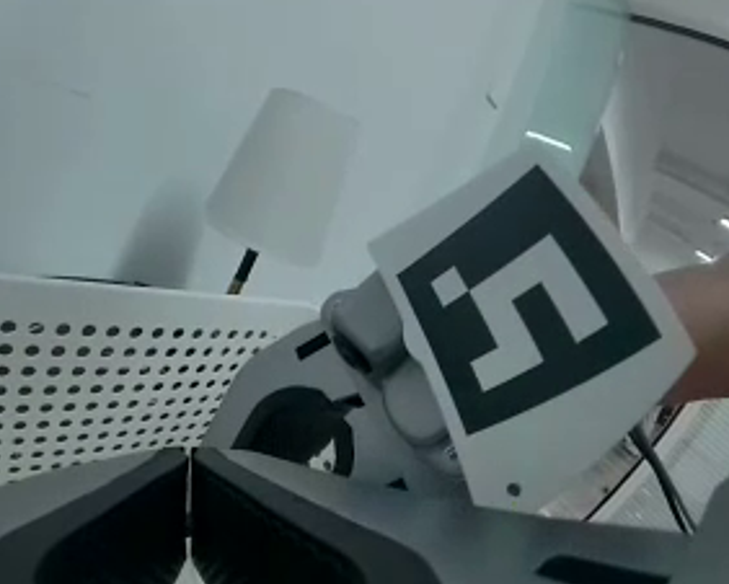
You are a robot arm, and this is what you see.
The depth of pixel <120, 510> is 66 mm.
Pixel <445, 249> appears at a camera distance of 119 mm.
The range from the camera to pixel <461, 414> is 107 mm.
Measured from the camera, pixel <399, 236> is 127 mm away.
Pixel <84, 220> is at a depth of 468 mm.
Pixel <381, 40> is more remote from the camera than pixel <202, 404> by 431 mm.
